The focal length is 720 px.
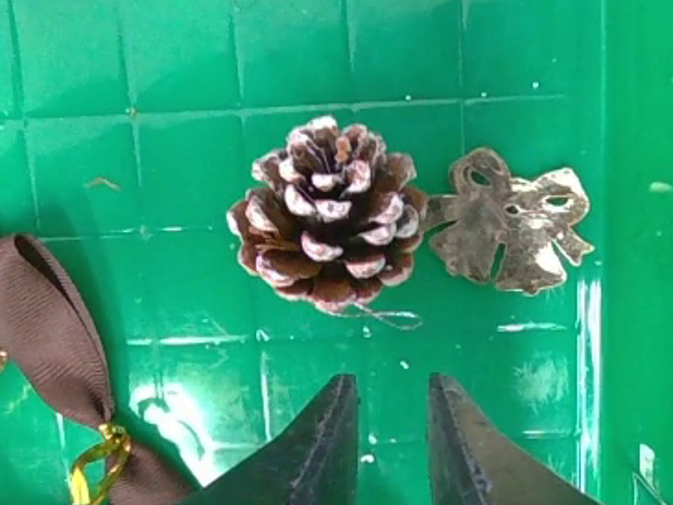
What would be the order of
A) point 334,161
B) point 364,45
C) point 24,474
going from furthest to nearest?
point 24,474 > point 364,45 > point 334,161

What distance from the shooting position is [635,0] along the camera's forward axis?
5.85 inches

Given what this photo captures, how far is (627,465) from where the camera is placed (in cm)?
16.0

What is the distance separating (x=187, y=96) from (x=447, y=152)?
0.203 feet

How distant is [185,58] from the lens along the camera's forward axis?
0.566 feet

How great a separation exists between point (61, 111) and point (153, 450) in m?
0.09

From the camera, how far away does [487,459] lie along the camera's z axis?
94 mm

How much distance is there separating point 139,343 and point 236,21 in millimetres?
80

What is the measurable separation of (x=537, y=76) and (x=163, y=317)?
10.6 centimetres

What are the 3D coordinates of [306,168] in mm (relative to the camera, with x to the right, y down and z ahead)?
(-6, -17, 148)

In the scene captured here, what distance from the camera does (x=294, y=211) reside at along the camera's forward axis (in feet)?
0.47

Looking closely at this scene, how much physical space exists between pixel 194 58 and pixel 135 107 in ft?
0.06

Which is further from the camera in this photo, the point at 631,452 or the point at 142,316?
the point at 142,316

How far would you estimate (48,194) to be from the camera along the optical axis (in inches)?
7.06

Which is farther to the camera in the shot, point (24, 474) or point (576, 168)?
point (24, 474)

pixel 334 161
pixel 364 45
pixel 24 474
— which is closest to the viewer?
pixel 334 161

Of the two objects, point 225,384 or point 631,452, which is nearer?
point 631,452

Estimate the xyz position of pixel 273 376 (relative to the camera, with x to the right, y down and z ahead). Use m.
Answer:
(-0.015, 0.031, 0.180)

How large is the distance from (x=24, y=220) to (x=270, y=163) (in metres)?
0.07

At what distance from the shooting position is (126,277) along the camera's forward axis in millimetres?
180

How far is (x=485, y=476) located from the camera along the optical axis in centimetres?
8.8

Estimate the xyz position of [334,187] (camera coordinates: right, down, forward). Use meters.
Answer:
(0.000, -0.013, 0.144)

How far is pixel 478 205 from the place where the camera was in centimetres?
16.7
